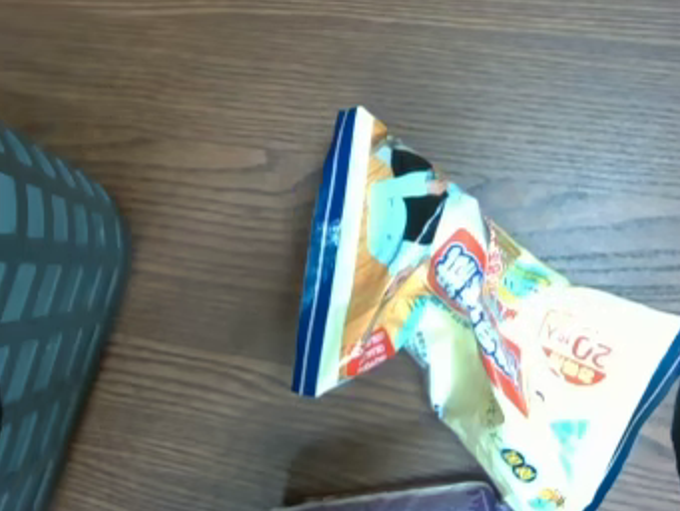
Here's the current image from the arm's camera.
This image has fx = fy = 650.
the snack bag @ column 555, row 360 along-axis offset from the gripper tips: 0.170m
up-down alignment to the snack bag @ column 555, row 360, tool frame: Down by 0.154m
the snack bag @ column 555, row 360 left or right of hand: Right
